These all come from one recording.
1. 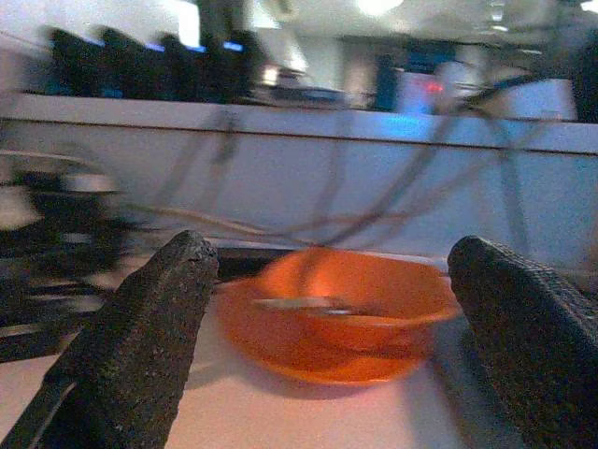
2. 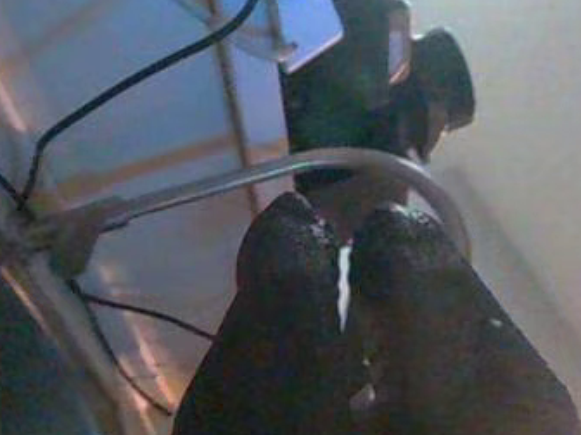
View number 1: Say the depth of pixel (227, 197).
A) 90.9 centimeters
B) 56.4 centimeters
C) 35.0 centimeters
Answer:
B) 56.4 centimeters
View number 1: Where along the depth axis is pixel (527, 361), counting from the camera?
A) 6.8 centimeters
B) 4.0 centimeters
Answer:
A) 6.8 centimeters
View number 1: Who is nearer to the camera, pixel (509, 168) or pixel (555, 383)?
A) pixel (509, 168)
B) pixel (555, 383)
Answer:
B) pixel (555, 383)
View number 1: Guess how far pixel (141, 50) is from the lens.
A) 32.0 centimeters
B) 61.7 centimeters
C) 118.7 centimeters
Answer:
B) 61.7 centimeters
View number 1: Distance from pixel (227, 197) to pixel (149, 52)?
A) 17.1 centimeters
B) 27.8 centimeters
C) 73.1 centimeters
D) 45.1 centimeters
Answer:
B) 27.8 centimeters
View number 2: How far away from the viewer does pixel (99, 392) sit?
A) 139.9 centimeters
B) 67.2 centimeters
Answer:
B) 67.2 centimeters
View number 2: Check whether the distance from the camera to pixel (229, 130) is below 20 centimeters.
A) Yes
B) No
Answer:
B) No
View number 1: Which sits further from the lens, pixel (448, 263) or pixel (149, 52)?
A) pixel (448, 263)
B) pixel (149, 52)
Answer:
B) pixel (149, 52)
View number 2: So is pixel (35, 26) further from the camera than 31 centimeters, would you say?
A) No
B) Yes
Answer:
B) Yes
